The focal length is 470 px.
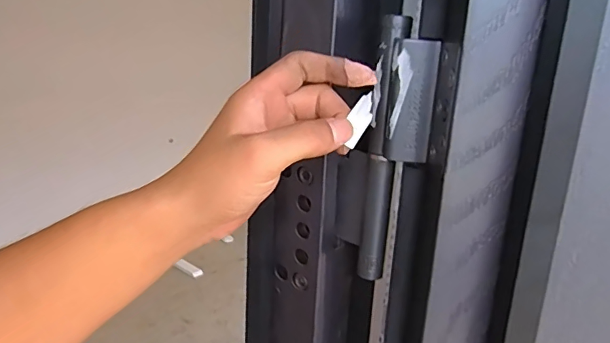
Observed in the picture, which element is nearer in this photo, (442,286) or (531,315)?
(531,315)

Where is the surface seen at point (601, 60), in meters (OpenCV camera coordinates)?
(0.150, -0.056, 0.238)

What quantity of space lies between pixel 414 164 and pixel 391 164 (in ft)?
0.07

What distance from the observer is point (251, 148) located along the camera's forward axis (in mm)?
260

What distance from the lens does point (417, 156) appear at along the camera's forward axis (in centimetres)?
33.6

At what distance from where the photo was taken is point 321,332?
0.42 metres

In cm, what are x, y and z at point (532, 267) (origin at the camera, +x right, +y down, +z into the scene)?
(12.6, 5.3, 26.0)

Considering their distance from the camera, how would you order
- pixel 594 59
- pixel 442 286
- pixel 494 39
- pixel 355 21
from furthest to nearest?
pixel 355 21 → pixel 442 286 → pixel 494 39 → pixel 594 59

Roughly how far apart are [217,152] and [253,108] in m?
0.04

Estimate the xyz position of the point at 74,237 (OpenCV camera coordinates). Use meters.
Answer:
(-0.139, 0.040, 0.285)

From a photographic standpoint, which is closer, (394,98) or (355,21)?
(394,98)

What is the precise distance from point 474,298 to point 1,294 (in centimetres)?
29.3

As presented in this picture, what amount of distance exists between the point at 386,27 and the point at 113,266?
0.24 m

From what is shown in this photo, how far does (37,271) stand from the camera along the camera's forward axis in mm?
285

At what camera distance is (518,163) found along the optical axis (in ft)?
0.91

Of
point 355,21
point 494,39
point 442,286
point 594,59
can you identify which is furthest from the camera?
point 355,21

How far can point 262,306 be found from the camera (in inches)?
17.63

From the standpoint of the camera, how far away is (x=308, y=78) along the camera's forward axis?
317mm

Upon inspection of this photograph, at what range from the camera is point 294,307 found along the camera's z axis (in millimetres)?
425

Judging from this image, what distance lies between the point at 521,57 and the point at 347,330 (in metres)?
0.29

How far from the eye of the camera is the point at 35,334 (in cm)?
28.6

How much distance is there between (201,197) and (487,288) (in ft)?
0.62

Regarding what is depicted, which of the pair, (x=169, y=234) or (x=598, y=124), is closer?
(x=598, y=124)
